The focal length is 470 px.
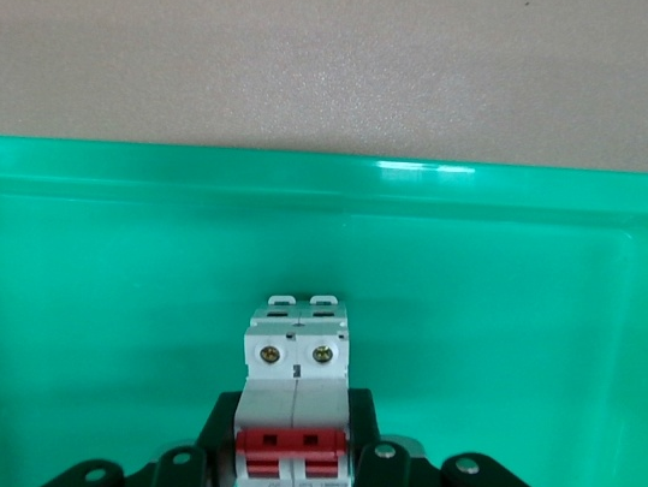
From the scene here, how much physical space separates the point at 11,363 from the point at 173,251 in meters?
0.090

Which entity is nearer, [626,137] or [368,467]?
[368,467]

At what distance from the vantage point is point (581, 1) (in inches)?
6.93

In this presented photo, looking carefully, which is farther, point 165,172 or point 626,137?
point 626,137

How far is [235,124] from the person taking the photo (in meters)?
0.182

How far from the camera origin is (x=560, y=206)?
16.1 centimetres

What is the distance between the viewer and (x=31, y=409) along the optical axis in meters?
0.206

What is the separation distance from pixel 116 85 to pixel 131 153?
4.1 centimetres

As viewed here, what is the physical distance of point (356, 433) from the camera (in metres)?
0.128

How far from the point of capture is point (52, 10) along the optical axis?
0.172 m

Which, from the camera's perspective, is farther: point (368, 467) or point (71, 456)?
point (71, 456)

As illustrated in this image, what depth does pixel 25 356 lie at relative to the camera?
200 mm

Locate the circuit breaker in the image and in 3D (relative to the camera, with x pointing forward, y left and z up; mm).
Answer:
(295, 431), at (136, 8, -55)

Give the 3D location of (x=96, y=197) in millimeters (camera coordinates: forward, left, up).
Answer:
(186, 91, 18)

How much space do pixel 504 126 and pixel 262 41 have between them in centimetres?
10.0

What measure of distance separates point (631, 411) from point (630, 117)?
124mm

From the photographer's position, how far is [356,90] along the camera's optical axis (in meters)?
0.181

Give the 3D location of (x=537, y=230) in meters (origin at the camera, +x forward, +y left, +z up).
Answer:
(0.192, -0.089, 0.005)
